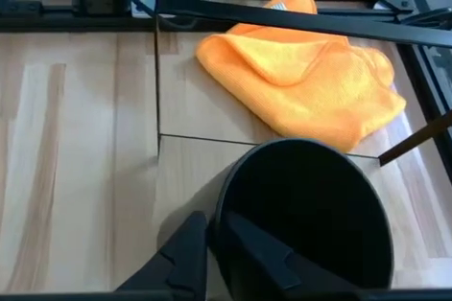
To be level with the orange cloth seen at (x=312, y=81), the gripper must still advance 254 mm.
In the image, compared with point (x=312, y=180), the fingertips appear lower.
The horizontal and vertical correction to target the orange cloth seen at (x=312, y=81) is 118 mm right and 30 mm up.
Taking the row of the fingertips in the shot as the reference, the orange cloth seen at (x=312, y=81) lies above it.
